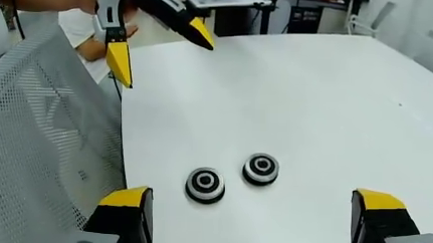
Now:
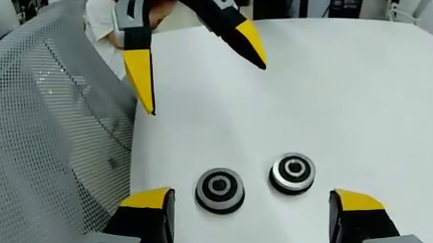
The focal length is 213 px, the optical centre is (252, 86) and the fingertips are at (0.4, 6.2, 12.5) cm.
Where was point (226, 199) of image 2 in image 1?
[211, 190]
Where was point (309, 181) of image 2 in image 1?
[274, 174]
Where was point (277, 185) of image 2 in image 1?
[249, 178]
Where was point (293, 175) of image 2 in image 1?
[262, 170]
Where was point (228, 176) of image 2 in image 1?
[211, 173]
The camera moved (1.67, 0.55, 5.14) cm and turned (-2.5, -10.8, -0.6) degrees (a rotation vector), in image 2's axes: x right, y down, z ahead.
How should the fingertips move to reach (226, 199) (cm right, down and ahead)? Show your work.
Same point in image 1: (211, 190)
Lens distortion: too large to triangulate
Depth by eye ≈ 16.3 cm
Right of the camera ≈ -2.2 cm
Down from the camera ≈ 9.7 cm
From the fingertips = (right, down, depth) - fingertips = (-2.2, 9.7, 16.3) - (0.4, 6.2, 12.5) = (-2.6, 3.5, 3.8) cm
Would closing now pinch that exact spot? no
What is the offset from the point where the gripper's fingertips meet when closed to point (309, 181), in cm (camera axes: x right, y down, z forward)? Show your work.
Same point in image 1: (274, 174)
Lens distortion: too large to triangulate
Depth by eye ≈ 17.8 cm
Right of the camera ≈ 5.3 cm
Down from the camera ≈ 8.8 cm
From the fingertips = (right, down, depth) - fingertips = (5.3, 8.8, 17.8) - (0.4, 6.2, 12.5) = (4.9, 2.6, 5.3) cm
Would closing now pinch that exact spot? no
